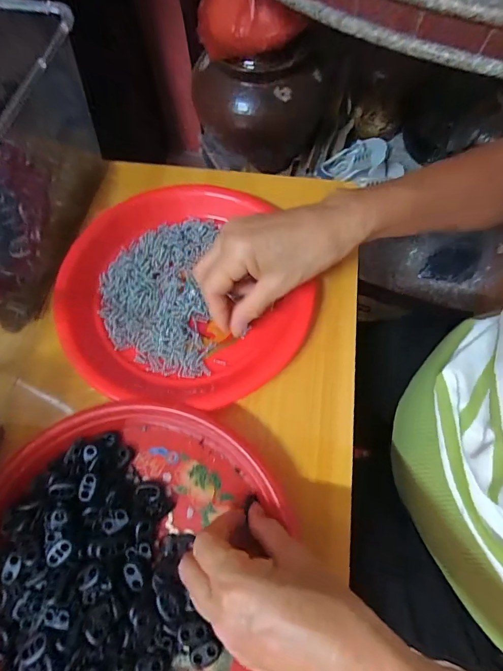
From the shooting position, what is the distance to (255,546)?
0.255 m

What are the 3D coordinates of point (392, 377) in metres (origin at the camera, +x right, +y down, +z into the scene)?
(0.178, 0.053, 0.474)

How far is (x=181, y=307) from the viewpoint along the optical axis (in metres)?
0.350

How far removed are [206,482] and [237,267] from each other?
0.561 ft

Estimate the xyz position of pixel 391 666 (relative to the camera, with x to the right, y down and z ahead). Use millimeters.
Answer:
(69, 162, 184)

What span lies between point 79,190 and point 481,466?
450 mm

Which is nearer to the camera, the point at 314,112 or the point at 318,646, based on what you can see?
the point at 318,646

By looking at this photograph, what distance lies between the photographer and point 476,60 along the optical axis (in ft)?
1.412

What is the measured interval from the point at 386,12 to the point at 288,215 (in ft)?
1.154

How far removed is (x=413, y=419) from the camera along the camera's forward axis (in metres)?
0.373

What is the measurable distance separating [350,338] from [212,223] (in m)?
0.183

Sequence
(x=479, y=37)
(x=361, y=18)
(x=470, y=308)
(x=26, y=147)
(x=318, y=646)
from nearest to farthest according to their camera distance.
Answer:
(x=318, y=646) → (x=26, y=147) → (x=479, y=37) → (x=361, y=18) → (x=470, y=308)

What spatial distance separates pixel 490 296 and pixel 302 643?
0.867m

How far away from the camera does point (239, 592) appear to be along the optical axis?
203 mm

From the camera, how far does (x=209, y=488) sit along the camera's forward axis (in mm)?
298

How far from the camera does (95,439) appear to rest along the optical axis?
0.303 metres

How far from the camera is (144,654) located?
252 millimetres

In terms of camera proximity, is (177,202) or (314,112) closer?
(177,202)

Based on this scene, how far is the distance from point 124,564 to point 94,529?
0.106 feet

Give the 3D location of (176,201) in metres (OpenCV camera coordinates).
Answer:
(-0.078, -0.140, 0.393)

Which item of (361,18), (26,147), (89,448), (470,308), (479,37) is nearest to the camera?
(89,448)

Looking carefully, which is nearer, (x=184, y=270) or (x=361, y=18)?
(x=184, y=270)

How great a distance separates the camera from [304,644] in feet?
0.630
